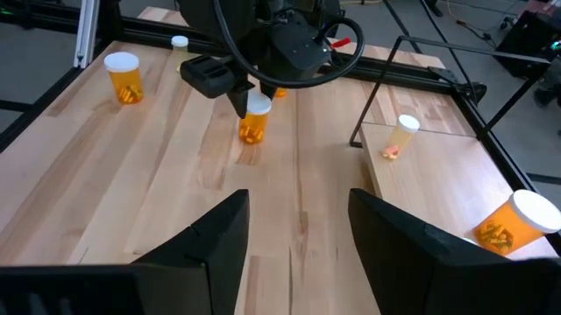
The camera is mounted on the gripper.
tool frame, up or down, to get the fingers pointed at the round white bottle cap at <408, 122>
down
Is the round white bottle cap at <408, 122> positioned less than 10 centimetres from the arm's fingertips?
no
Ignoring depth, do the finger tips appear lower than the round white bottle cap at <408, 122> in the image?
yes
